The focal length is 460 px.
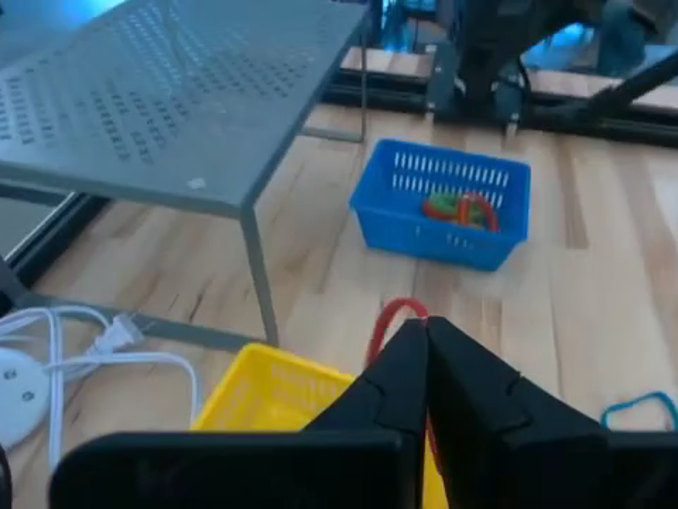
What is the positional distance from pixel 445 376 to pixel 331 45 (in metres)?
0.370

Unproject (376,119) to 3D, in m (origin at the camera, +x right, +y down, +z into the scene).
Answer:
(0.051, -0.178, 0.604)

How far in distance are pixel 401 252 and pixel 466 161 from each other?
0.377 feet

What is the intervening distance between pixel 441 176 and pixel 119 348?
0.327 metres

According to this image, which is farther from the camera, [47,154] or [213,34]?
[213,34]

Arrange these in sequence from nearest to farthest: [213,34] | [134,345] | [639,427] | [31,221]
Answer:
[639,427]
[134,345]
[213,34]
[31,221]

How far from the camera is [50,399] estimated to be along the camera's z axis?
324 millimetres

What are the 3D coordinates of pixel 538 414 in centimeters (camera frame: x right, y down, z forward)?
(2.7, 2.2, 5.9)

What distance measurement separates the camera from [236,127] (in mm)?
304

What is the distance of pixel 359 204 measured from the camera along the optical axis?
41.0 centimetres

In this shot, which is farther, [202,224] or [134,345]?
[202,224]

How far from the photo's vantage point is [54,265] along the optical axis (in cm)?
43.7

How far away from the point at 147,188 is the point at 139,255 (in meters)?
0.199

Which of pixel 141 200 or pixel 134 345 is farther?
pixel 134 345

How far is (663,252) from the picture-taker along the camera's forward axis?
1.389 ft

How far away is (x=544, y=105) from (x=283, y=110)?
432 millimetres

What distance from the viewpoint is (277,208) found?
0.484 meters

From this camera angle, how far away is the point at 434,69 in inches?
25.52

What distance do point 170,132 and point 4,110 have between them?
0.115 metres

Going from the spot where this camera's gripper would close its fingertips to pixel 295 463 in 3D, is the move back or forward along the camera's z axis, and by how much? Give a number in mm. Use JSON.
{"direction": "back", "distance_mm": 73}

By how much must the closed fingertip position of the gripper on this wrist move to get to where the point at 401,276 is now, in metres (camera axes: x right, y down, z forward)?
(0.036, 0.000, 0.307)

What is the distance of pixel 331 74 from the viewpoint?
0.369 meters

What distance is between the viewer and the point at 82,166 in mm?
279

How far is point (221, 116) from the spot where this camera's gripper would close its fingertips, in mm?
254

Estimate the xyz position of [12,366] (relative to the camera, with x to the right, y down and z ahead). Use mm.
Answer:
(-206, 71, 311)

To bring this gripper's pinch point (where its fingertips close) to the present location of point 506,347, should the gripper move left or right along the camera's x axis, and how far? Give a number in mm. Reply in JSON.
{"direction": "right", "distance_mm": 115}

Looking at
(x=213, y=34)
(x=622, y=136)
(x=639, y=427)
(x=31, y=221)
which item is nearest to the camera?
(x=639, y=427)
